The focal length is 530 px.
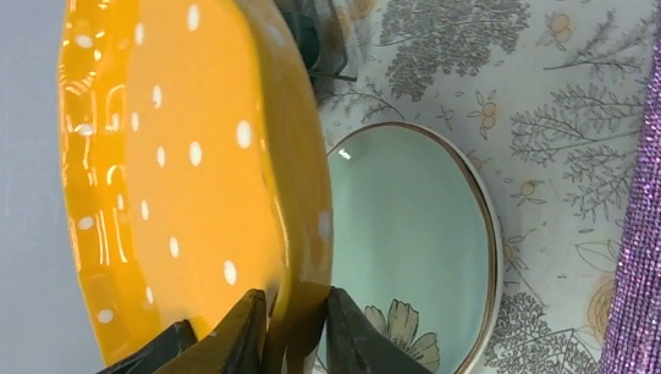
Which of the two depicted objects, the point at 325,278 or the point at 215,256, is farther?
the point at 215,256

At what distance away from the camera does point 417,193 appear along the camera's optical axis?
38.4 cm

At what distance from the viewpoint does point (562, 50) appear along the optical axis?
0.31 meters

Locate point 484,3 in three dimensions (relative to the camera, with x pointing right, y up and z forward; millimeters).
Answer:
(98, 117, 356)

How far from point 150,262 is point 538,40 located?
251 mm

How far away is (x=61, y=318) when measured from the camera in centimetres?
72.8

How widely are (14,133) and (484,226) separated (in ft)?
2.23

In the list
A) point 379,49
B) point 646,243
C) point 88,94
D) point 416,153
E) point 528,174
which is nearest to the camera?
point 646,243

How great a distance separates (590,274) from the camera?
0.933ft

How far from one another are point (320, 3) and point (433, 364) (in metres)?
0.34

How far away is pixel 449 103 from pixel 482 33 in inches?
1.87

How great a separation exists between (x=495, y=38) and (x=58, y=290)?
2.211 feet

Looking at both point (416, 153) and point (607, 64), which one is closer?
point (607, 64)

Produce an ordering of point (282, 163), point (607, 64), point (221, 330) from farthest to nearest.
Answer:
1. point (607, 64)
2. point (282, 163)
3. point (221, 330)

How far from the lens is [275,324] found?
125 mm

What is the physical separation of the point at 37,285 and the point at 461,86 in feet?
2.12

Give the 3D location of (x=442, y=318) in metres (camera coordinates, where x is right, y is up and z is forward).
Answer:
(0.072, -0.085, 0.338)

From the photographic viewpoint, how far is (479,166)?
0.35 meters

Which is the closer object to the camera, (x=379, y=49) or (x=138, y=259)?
(x=138, y=259)

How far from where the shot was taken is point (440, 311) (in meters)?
0.34

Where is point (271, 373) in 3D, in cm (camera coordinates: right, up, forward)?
(-1.4, -4.5, 12.4)

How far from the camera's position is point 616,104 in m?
0.28

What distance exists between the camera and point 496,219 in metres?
0.31
